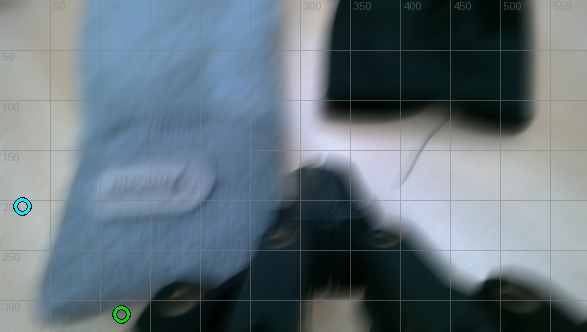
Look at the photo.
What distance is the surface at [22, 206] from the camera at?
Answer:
approx. 0.134 m
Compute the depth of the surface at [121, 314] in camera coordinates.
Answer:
approx. 0.112 m
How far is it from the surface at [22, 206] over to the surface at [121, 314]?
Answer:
approx. 0.071 m
